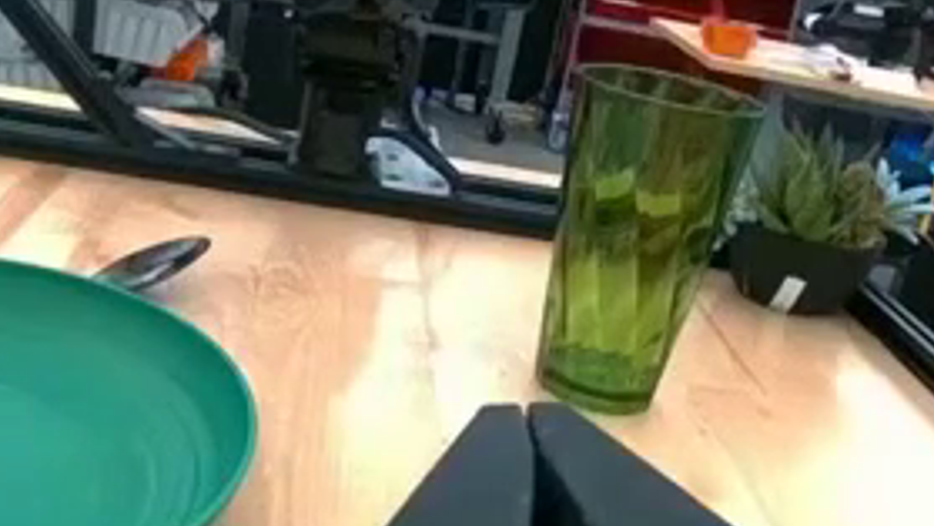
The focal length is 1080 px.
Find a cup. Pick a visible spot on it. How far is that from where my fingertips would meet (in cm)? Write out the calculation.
Where the fingertips would meet: at (516, 441), depth ≈ 10.9 cm
Cup: at (664, 125), depth ≈ 48.9 cm
Ahead = object depth - fingertip depth = 48.9 - 10.9 = 38.0 cm
Right of the fingertips ≈ 10.4 cm
Down from the fingertips ≈ -7.8 cm
Total distance = sqrt(ahead^2 + right^2 + down^2) = sqrt(38.0^2 + 10.4^2 + (-7.8)^2) = 40.2 cm
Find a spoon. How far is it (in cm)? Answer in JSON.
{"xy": [159, 259], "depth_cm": 57.3}
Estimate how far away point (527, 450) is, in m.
0.091
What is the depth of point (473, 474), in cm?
8.5
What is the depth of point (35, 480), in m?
0.391
